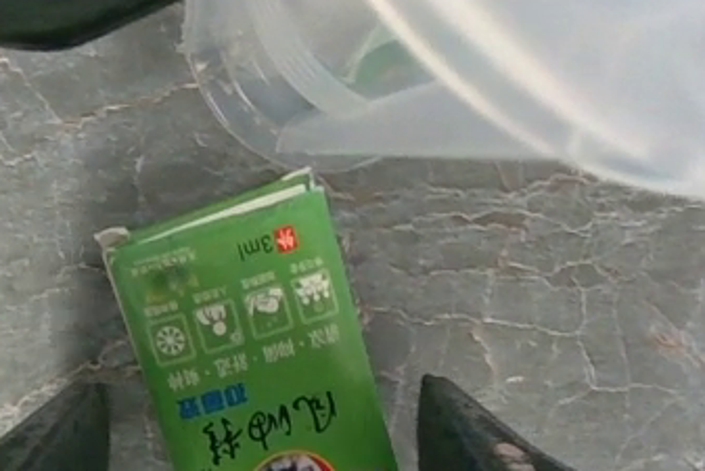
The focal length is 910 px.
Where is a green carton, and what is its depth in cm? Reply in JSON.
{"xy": [229, 281], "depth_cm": 13.4}
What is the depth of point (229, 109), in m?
0.150
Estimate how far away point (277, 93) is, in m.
0.150
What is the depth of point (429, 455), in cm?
13.5
